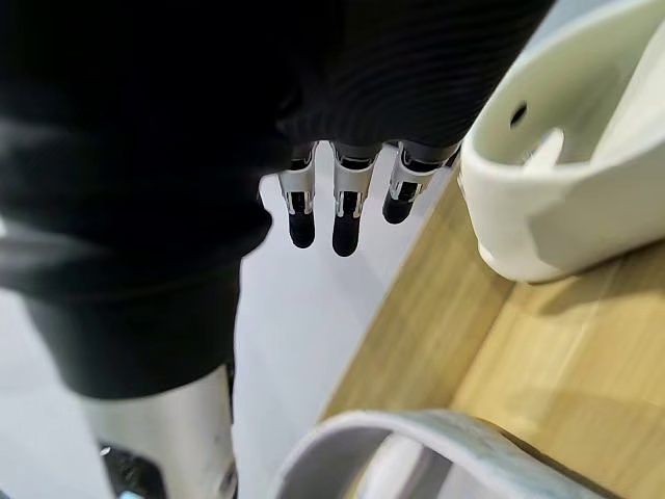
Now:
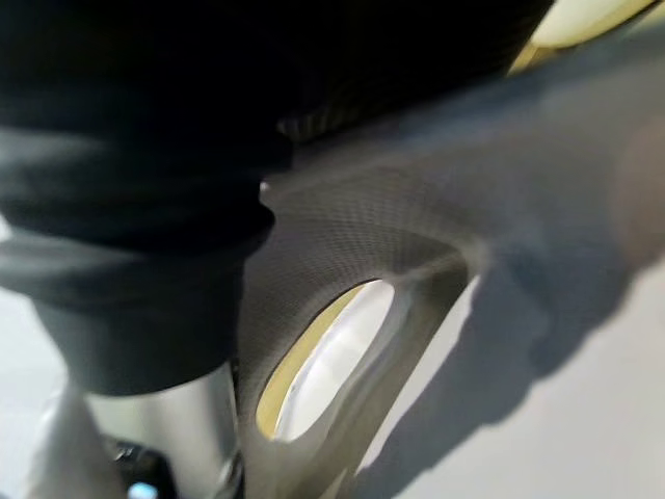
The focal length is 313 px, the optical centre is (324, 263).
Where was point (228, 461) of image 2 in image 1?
on the gripper
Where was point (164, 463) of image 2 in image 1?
on the gripper
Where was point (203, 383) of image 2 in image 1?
on the gripper
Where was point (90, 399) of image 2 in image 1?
on the gripper
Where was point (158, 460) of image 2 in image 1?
on the gripper
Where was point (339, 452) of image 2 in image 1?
out of view
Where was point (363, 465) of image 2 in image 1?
out of view
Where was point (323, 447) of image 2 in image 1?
out of view
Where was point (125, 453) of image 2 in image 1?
on the gripper
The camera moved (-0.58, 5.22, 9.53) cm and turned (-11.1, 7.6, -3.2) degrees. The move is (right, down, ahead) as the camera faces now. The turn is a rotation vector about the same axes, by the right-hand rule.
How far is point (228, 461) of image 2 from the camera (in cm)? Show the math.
In image 1: it moves with the camera, so can't triangulate
Depth by eye ≈ 5.7 cm
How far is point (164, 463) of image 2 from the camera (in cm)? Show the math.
In image 1: it moves with the camera, so can't triangulate
Depth by eye ≈ 5.2 cm
